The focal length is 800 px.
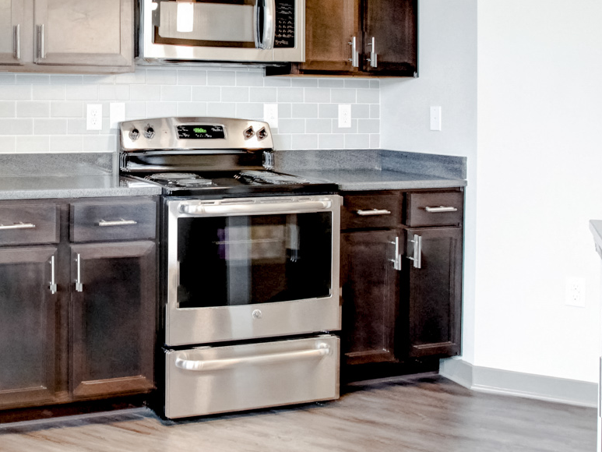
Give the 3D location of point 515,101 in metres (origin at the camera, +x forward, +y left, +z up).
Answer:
(3.60, -0.88, 0.54)

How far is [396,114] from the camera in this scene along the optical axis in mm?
4156

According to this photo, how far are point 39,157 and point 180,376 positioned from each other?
114 centimetres

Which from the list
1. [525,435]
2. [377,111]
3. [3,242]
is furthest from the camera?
[377,111]

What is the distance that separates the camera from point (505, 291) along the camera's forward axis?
369 centimetres

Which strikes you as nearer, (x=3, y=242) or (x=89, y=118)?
(x=3, y=242)

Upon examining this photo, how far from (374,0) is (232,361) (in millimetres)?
1819

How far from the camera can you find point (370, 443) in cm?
308

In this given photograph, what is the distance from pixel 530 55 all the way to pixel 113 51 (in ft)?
5.79

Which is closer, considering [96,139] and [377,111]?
[96,139]

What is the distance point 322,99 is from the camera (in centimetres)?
410

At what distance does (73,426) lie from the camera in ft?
9.96

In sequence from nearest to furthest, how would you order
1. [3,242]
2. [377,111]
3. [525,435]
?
1. [3,242]
2. [525,435]
3. [377,111]

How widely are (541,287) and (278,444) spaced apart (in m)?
1.38

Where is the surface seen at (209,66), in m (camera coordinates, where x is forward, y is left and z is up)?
(3.72, 0.43, 0.76)

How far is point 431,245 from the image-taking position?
3683 mm

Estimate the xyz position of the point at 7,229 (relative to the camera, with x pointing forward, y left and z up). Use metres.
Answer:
(2.78, 1.07, -0.02)

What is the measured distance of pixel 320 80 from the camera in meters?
4.08

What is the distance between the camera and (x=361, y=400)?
3.52 meters

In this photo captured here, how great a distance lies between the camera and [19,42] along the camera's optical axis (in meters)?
3.01

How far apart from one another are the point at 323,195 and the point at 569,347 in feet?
4.01

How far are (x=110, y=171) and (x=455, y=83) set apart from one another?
5.24 feet

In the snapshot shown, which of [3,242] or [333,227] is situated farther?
[333,227]
